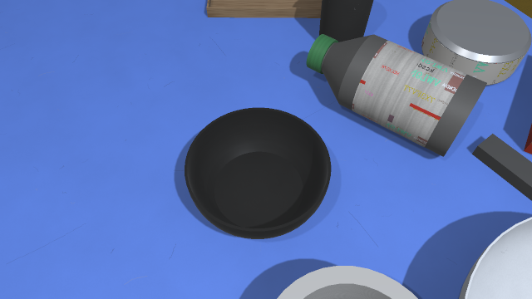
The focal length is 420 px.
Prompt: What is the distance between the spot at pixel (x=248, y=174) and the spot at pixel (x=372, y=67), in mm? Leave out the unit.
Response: 120

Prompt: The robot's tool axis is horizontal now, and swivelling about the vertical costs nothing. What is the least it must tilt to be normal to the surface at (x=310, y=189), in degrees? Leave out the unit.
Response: 41

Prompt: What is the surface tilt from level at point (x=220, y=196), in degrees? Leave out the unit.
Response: 0

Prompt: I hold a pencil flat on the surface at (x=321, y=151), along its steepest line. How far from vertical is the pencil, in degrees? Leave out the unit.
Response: 7

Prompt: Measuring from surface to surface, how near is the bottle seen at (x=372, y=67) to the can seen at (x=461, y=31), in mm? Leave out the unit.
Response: 34

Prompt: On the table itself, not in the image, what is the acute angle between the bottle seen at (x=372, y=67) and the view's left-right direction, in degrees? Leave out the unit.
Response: 36

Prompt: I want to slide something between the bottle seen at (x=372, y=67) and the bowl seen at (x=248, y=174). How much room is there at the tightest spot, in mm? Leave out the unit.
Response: 45

